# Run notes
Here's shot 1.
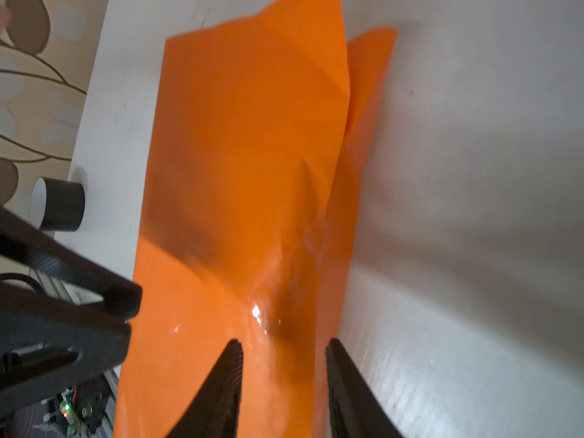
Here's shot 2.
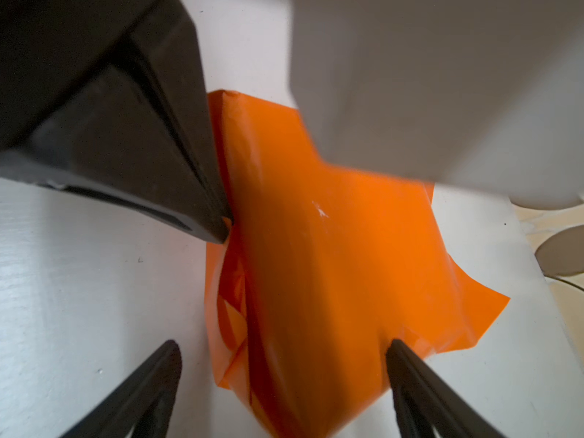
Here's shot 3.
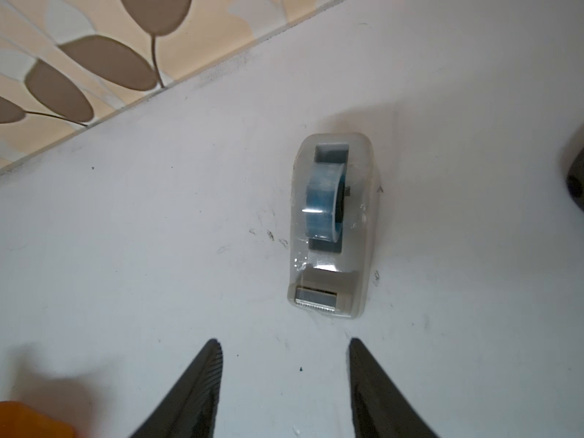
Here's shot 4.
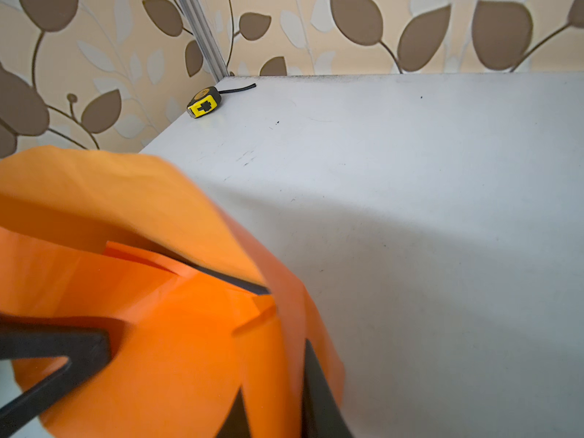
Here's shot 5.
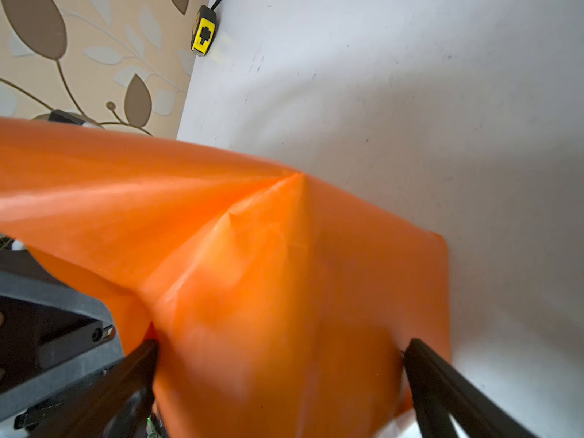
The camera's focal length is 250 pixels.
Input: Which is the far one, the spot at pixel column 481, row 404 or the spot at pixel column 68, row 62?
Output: the spot at pixel column 68, row 62
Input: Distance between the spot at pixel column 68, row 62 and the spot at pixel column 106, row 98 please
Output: approximately 82 millimeters
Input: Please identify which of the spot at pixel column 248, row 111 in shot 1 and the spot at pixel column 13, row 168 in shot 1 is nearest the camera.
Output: the spot at pixel column 248, row 111 in shot 1
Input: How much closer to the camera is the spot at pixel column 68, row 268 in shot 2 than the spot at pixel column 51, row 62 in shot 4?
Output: 329 millimeters
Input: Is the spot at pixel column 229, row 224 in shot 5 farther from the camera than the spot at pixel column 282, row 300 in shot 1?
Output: no
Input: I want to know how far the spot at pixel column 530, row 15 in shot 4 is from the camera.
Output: approximately 345 millimeters
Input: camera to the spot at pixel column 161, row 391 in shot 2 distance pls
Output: approximately 82 millimeters
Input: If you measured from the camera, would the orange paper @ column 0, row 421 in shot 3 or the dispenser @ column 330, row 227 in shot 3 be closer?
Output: the dispenser
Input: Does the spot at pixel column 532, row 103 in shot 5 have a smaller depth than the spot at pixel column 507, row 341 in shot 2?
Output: yes
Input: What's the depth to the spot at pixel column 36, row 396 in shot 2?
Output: approximately 106 millimeters
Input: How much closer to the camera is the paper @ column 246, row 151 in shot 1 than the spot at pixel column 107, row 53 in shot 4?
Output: 390 millimeters
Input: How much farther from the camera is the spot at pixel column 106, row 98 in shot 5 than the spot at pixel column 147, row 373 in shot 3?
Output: 311 millimeters
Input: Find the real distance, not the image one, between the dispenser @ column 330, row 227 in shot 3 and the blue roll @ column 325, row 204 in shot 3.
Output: approximately 14 millimeters
